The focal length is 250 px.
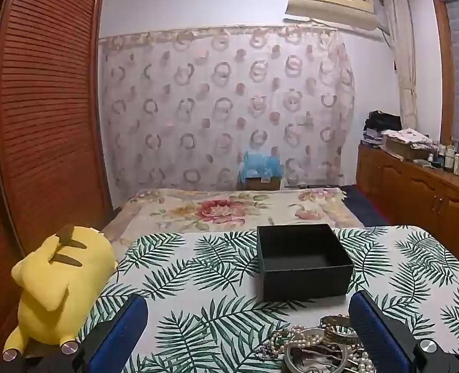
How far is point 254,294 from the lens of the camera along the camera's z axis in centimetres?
33.8

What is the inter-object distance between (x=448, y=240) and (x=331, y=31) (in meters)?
2.037

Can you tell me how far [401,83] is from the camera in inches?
69.06

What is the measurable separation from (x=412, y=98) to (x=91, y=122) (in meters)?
2.481

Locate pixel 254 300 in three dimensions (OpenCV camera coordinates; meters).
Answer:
(0.035, 0.160, 0.324)

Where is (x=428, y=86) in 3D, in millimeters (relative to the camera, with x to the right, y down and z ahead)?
(1699, -985, 1545)

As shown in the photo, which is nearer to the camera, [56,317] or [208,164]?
[56,317]

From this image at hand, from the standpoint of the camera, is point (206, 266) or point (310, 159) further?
point (310, 159)

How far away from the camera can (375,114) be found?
1.981 m

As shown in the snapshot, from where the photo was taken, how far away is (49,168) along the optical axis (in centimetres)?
81.4

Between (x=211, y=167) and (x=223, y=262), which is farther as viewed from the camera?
(x=211, y=167)

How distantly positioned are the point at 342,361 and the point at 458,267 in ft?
1.195

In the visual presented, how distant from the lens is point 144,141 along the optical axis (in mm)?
2190

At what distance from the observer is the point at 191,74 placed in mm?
2040

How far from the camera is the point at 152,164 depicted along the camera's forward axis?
225.8cm

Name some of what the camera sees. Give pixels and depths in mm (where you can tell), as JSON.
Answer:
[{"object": "yellow plush toy", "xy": [59, 285], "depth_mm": 448}, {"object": "floral cover", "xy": [233, 208], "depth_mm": 1357}, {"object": "louvred wooden wardrobe", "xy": [6, 132]}]

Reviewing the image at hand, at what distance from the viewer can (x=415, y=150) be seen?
57.26 inches

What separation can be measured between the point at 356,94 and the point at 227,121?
4.180ft
